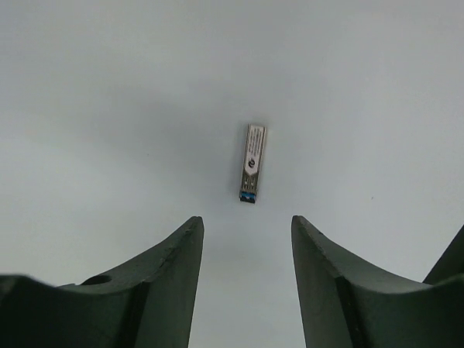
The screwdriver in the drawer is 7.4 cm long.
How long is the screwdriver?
The screwdriver is 7.4 cm long.
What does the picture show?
It shows a small, narrow object with a grey face and dark edges on a plain, light surface, in front of a pair of dark gripper fingers.
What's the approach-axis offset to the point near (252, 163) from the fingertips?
7.3 cm
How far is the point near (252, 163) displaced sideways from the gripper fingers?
right 0.4 cm
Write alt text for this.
A small dark-and-grey stick-shaped object lies on a pale surface, with two black gripper fingers below it.
